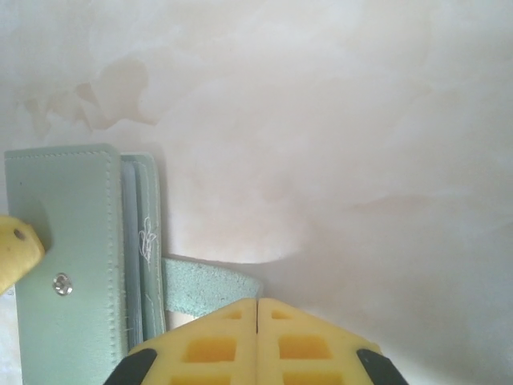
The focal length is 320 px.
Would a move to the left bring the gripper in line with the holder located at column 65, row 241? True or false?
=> True
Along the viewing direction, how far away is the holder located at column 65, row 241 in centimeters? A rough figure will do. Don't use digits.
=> Twelve centimetres
